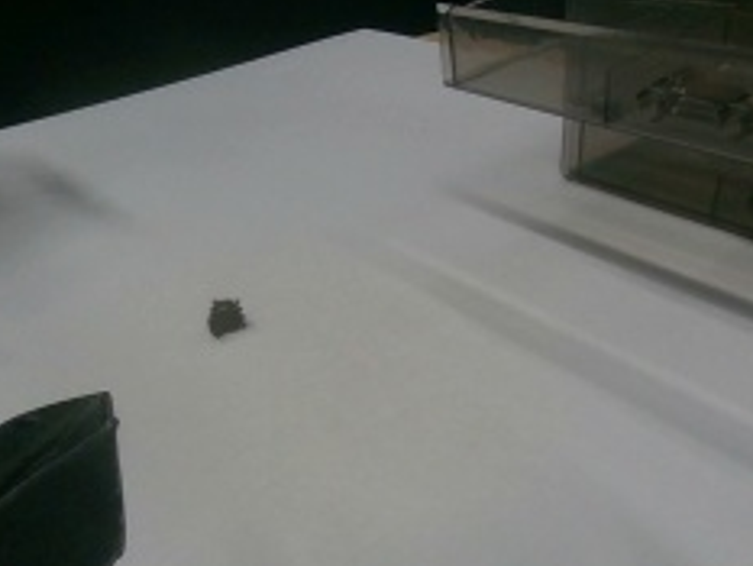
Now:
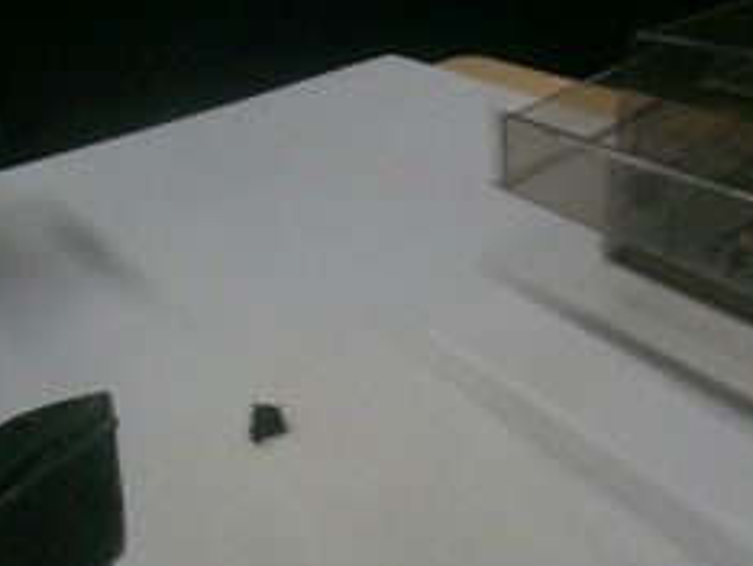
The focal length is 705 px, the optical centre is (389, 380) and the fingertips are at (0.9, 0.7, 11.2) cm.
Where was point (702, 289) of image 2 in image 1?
[657, 195]
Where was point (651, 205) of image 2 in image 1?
[588, 65]
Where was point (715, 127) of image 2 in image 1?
[657, 12]
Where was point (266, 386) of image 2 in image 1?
[228, 291]
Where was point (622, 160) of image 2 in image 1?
[555, 27]
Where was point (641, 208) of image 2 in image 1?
[578, 75]
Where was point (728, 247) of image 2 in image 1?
[657, 90]
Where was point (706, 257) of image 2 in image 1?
[637, 102]
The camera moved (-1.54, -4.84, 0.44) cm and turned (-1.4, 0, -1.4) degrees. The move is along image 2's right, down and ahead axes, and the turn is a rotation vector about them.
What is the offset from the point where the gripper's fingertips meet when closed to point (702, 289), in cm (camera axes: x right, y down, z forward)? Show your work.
Same point in image 1: (657, 195)
Lens distortion: small
Without the rotation = (657, 195) rotated by (1.4, 0, 1.4) degrees = (663, 183)
Disparity in y = 183 - 289 = -106 px
Pixels from centre = 183 - 380 = -197 px
Depth = (focal length * move down - pixels from centre * move ahead) / disparity = (705 * (-4.84) - (-197) * 0.44) / (-106) = (-3412.2 - (-86.68)) / (-106) = -3325.52 / (-106) = 31.4 cm
Right of the camera = (x - centre x) * depth / focal length = (702 - 389) * 31.4 / 705 = 13.9 cm
Down from the camera = (y - centre y) * depth / focal length = (289 - 380) * 31.4 / 705 = -4.1 cm
From the fingertips = (right, down, depth) - fingertips = (13.9, -4.1, 31.4) - (0.9, 0.7, 11.2) = (13.0, -4.8, 20.2) cm
Is that point where the fingertips would close? no
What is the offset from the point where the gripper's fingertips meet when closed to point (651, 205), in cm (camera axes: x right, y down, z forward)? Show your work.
Same point in image 1: (588, 65)
Lens distortion: small
Without the rotation = (588, 65) rotated by (1.4, 0, 1.4) degrees = (598, 49)
Disparity in y = 49 - 205 = -156 px
Pixels from centre = 49 - 380 = -331 px
Depth = (focal length * move down - pixels from centre * move ahead) / disparity = (705 * (-4.84) - (-331) * 0.44) / (-156) = (-3412.2 - (-145.64)) / (-156) = -3266.56 / (-156) = 20.9 cm
Right of the camera = (x - centre x) * depth / focal length = (651 - 389) * 20.9 / 705 = 7.8 cm
Down from the camera = (y - centre y) * depth / focal length = (205 - 380) * 20.9 / 705 = -5.2 cm
From the fingertips = (right, down, depth) - fingertips = (7.8, -5.2, 20.9) - (0.9, 0.7, 11.2) = (6.9, -5.9, 9.7) cm
Is that point where the fingertips would close? no
